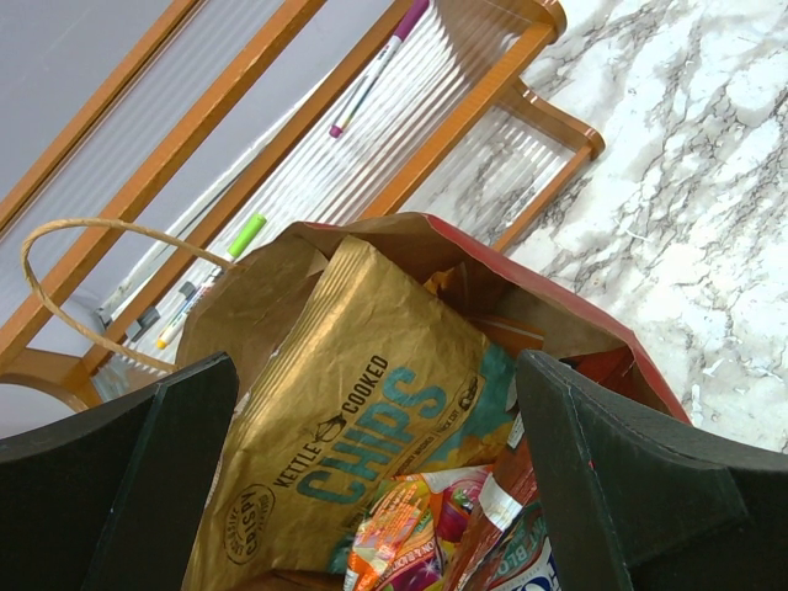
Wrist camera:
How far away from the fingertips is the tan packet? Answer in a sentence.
From the fingertips, the distance to the tan packet comes to 14.6 cm.
